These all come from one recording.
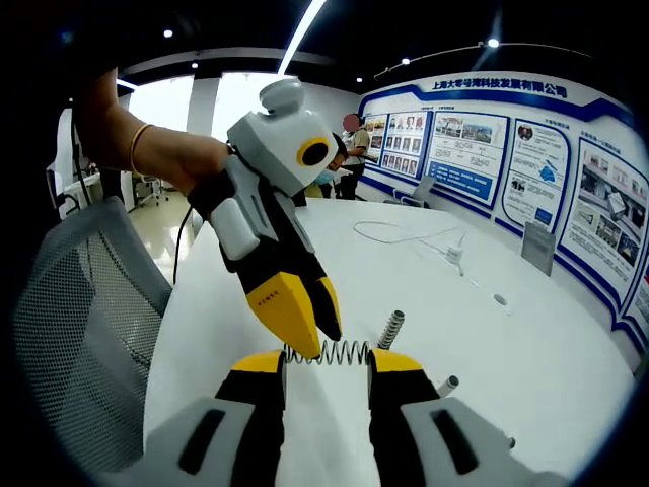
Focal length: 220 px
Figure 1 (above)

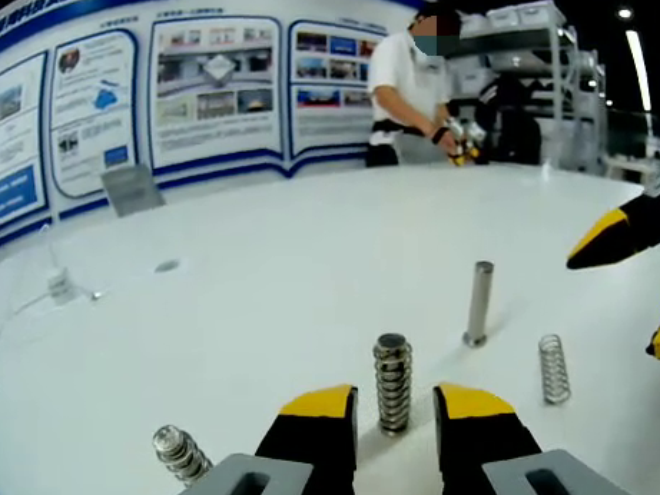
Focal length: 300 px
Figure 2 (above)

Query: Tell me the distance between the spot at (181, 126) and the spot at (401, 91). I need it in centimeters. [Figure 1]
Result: 430 cm
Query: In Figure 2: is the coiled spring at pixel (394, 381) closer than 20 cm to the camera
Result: yep
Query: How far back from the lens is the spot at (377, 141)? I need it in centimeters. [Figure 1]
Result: 362 cm
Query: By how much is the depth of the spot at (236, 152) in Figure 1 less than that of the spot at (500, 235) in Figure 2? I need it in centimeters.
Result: 23 cm
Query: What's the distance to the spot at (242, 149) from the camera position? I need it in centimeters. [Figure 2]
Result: 201 cm
